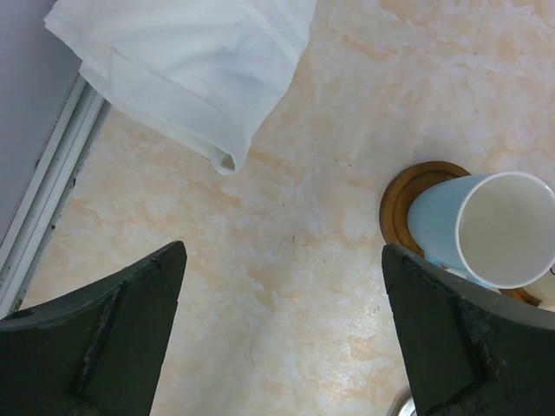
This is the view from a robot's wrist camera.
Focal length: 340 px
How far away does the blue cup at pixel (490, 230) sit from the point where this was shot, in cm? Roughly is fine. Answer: 30 cm from the camera.
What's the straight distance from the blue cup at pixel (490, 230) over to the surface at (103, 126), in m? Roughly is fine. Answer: ~0.37 m
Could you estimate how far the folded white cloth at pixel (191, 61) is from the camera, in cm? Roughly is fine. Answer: Approximately 30 cm.
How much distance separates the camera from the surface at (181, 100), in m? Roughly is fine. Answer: It's 0.29 m away.
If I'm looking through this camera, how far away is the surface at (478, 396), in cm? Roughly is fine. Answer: Around 8 cm.
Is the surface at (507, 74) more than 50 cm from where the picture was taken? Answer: No
